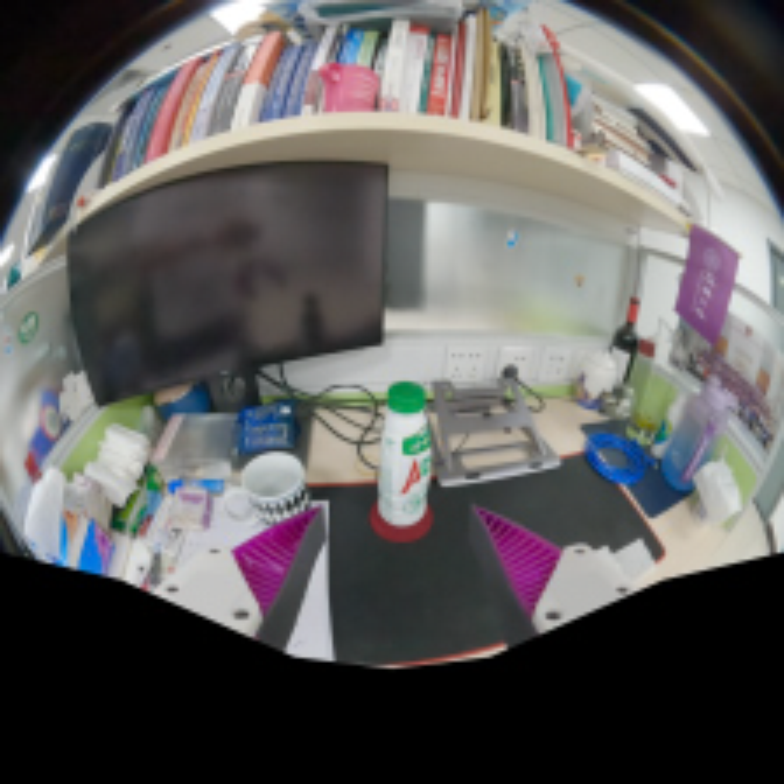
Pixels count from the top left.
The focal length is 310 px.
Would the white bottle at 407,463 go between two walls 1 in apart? no
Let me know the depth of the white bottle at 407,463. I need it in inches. 13.0
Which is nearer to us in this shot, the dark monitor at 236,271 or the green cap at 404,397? green cap
